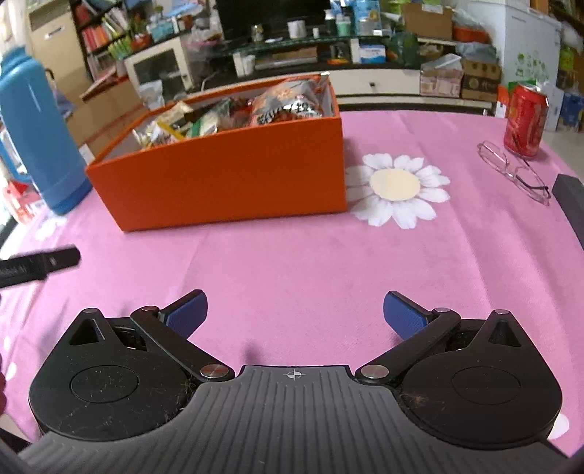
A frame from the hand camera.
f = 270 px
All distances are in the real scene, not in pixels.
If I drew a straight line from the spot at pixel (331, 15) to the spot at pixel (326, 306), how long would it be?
1.656 metres.

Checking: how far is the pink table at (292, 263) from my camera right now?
0.240 metres.

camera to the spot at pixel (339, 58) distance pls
1.356 metres.

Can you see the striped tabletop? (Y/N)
N.

